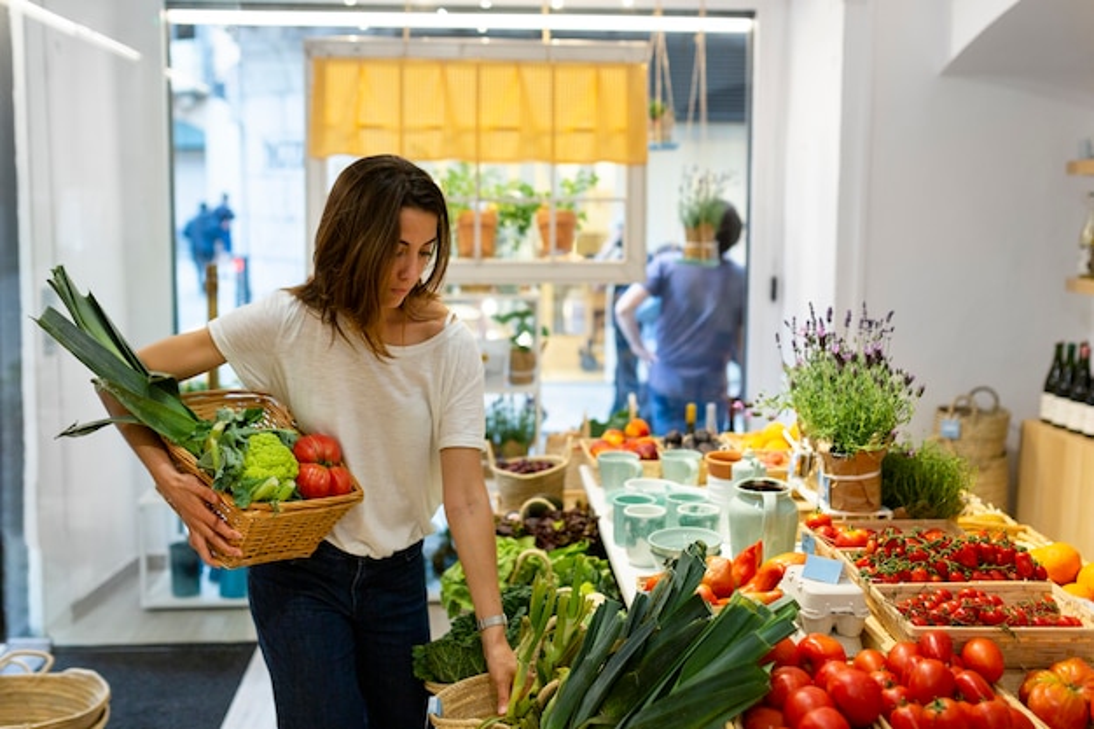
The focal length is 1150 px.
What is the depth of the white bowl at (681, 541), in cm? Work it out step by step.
Edge pixels: (649, 545), (721, 539)
Actual span ≈ 17.8 cm
Span in pixels = √((721 - 649)² + (545 - 539)²) = 72 px
Depth = focal length × actual span / span in pixels = 1150 × 17.8 / 72 = 284.3 cm
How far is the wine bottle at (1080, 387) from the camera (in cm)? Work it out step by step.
Edge pixels: (1087, 341), (1078, 431)
Actual span ≈ 33.1 cm
Span in pixels = √((1087 - 1078)² + (431 - 341)²) = 90 px
Depth = focal length × actual span / span in pixels = 1150 × 33.1 / 90 = 422.9 cm
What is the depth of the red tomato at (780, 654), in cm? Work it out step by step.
Edge pixels: (763, 659), (797, 659)
Actual span ≈ 6.1 cm
Span in pixels = 797 - 763 = 34 px
Depth = focal length × actual span / span in pixels = 1150 × 6.1 / 34 = 206.3 cm
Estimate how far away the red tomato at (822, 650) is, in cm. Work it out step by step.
Edge pixels: (800, 661), (842, 646)
Actual span ≈ 8.1 cm
Span in pixels = √((842 - 800)² + (661 - 646)²) = 45 px
Depth = focal length × actual span / span in pixels = 1150 × 8.1 / 45 = 207.0 cm
